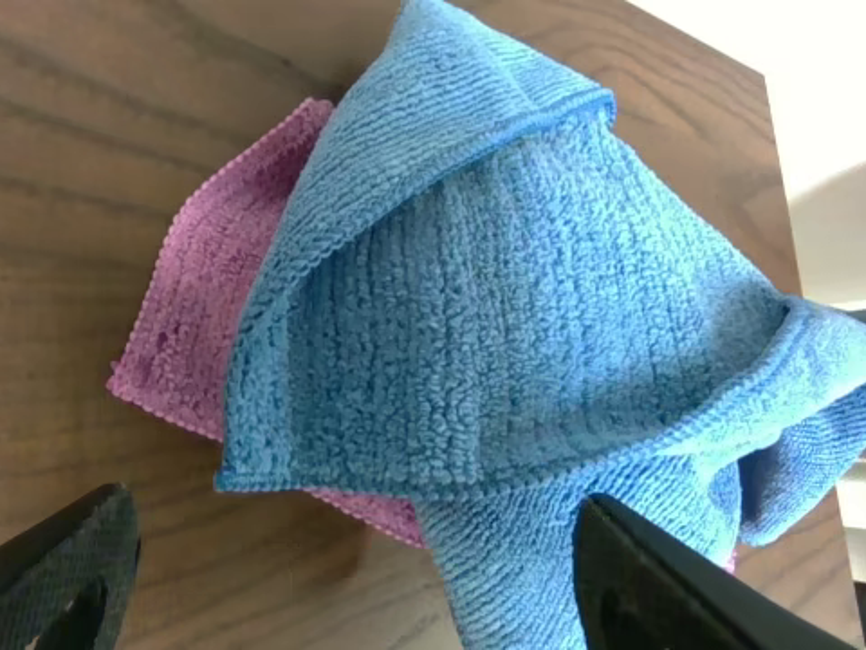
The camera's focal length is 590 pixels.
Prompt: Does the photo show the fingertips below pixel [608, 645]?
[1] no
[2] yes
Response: [1]

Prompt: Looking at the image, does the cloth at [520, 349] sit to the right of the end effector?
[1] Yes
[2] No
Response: [1]

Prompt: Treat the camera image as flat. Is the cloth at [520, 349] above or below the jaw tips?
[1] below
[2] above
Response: [2]

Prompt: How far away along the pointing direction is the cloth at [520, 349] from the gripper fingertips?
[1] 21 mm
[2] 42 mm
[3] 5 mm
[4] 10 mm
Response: [2]

